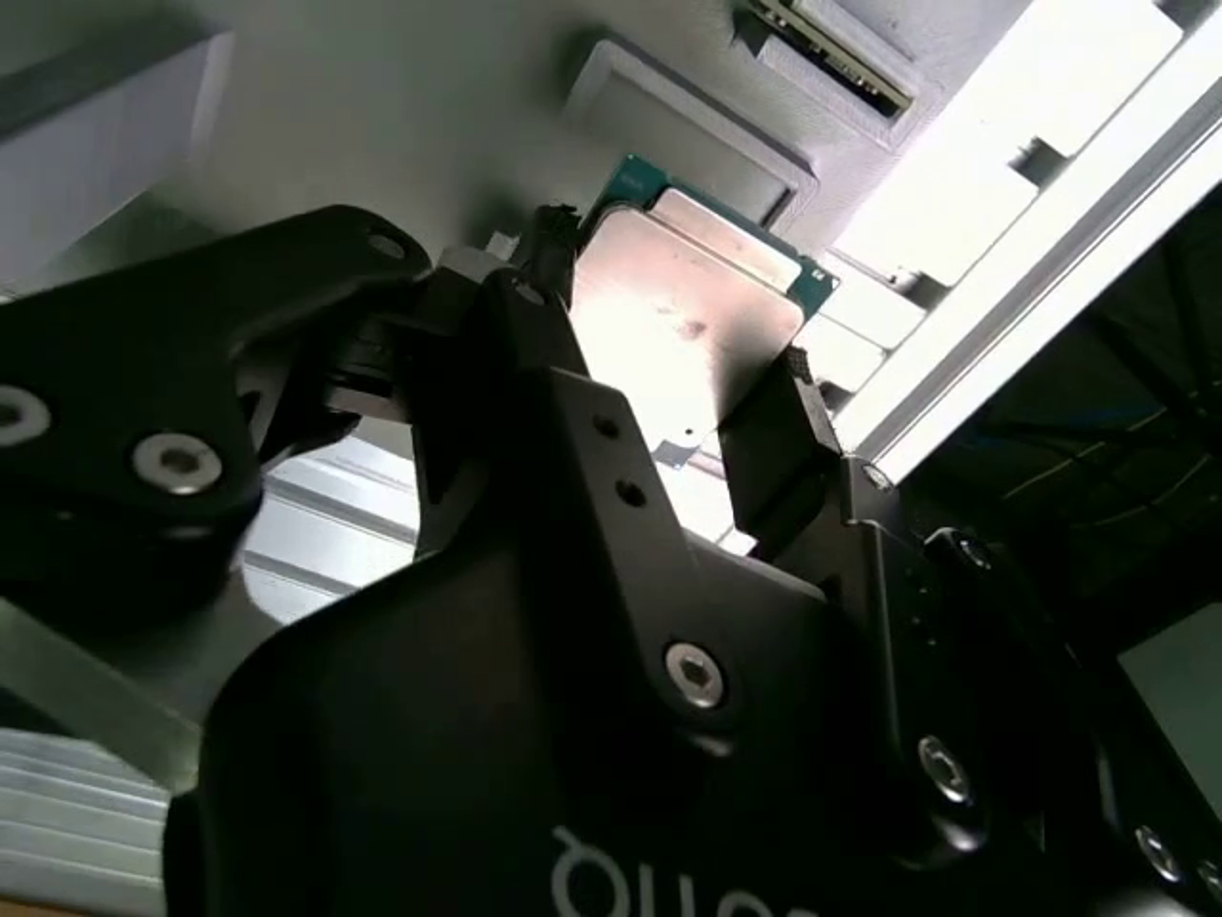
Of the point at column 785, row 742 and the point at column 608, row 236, the point at column 785, row 742 is higher.
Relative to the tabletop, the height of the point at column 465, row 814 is 155 millimetres.
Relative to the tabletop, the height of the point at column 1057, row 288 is 0 millimetres.
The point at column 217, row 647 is 141 millimetres above the tabletop.
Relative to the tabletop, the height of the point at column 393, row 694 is 147 millimetres.
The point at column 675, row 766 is 151 millimetres above the tabletop.
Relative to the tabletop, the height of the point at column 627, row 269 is 56 millimetres.
